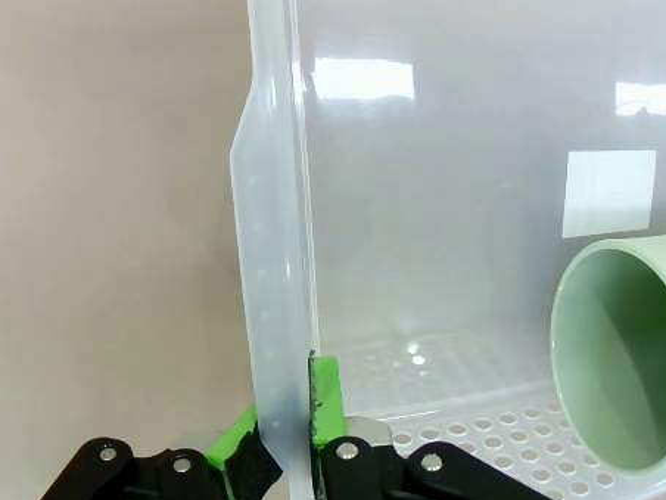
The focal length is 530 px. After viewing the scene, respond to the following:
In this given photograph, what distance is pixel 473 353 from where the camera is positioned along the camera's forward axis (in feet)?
0.823

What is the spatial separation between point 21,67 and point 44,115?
0.027m

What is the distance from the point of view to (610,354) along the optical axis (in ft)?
0.657

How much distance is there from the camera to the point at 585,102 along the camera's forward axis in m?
0.212

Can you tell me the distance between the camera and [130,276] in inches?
9.65

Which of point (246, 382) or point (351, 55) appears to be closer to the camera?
point (351, 55)

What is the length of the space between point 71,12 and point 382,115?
5.76 inches

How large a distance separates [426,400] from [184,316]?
0.408 ft

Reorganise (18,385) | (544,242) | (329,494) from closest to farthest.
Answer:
(329,494) < (544,242) < (18,385)

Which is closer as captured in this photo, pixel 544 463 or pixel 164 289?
pixel 544 463

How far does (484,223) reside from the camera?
23.2 centimetres

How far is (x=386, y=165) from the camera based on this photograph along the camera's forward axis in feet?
0.730

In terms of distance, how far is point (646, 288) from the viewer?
0.196 m

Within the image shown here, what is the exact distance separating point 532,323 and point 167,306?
0.178 metres

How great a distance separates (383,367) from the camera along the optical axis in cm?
25.2

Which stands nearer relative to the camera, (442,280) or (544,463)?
(544,463)

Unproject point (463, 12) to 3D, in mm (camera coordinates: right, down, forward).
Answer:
(55, -95, 198)

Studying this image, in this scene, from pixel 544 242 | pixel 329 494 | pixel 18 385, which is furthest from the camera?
pixel 18 385

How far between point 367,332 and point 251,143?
0.159 metres

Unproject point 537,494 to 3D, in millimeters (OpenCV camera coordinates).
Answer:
(38, 44, 86)

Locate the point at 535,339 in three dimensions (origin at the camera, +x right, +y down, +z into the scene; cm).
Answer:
(10.1, 4.5, 25.0)

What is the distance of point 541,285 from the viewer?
0.795ft

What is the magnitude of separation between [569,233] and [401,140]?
92mm
